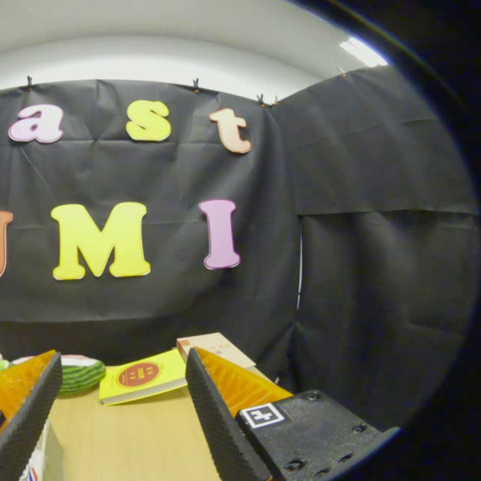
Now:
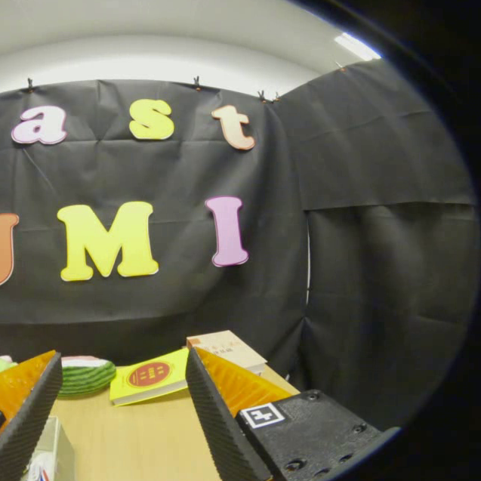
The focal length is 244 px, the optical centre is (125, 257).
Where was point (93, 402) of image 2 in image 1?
[81, 401]
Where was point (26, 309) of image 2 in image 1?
[17, 307]
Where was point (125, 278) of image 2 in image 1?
[117, 278]
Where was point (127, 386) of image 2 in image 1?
[116, 386]
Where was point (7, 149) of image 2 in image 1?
[4, 147]
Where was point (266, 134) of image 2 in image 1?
[263, 138]
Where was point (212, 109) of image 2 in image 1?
[210, 112]
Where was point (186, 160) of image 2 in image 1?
[182, 162]
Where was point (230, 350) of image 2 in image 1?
[221, 352]
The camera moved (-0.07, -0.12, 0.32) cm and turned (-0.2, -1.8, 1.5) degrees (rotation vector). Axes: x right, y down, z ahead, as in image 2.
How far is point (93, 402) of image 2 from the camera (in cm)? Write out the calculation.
In image 1: (81, 401)
Lens distortion: too large to triangulate
Depth by eye ≈ 59.2 cm
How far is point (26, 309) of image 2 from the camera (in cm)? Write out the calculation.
In image 1: (17, 307)
Lens distortion: too large to triangulate
Depth by eye ≈ 81.3 cm
